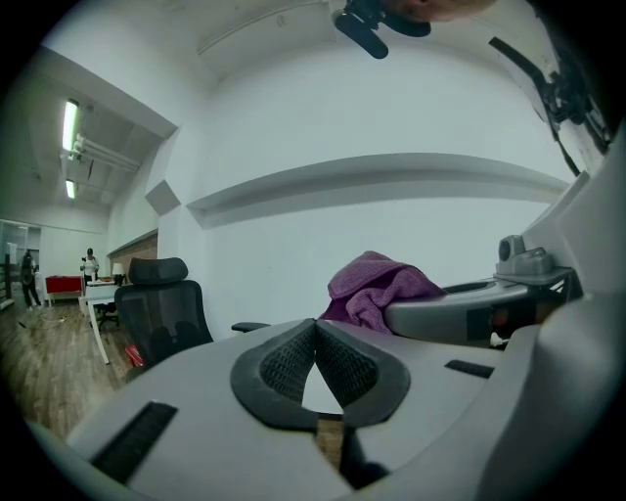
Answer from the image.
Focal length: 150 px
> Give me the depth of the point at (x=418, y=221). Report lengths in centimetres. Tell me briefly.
Its depth is about 64.7 cm.
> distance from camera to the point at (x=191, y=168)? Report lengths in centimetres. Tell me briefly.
The camera is 82.7 cm from the point at (x=191, y=168).
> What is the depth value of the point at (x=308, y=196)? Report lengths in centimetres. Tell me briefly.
The point at (x=308, y=196) sits about 79.0 cm away.
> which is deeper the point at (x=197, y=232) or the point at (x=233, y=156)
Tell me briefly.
The more distant is the point at (x=197, y=232).
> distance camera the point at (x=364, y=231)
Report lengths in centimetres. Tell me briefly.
71.2 cm from the camera.
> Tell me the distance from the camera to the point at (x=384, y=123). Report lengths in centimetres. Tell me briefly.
Close to 57.0 cm.
